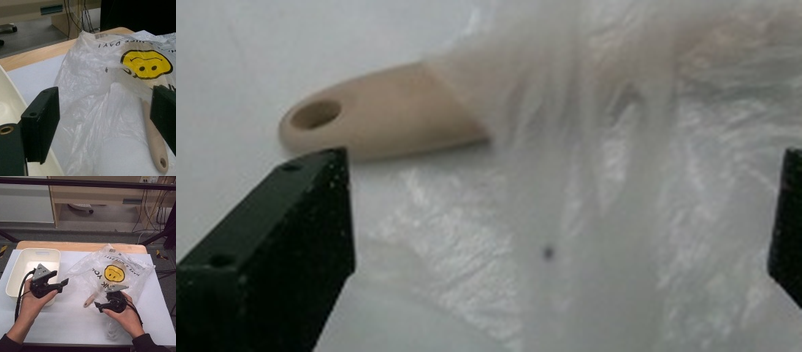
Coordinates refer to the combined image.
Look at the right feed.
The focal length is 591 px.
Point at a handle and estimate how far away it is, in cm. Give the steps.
Location: (380, 117)
Opposite edges: (279, 134), (460, 100)
Size in pixels = √((460 − 279)² + (134 − 100)²) = 184 px
Actual size ≈ 4.6 cm
Distance from the camera = focal length × actual size ÷ size in pixels = 591 × 4.6 ÷ 184 = 14.8 cm
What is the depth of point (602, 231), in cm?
13.7
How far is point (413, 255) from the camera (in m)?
0.139
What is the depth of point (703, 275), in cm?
13.0
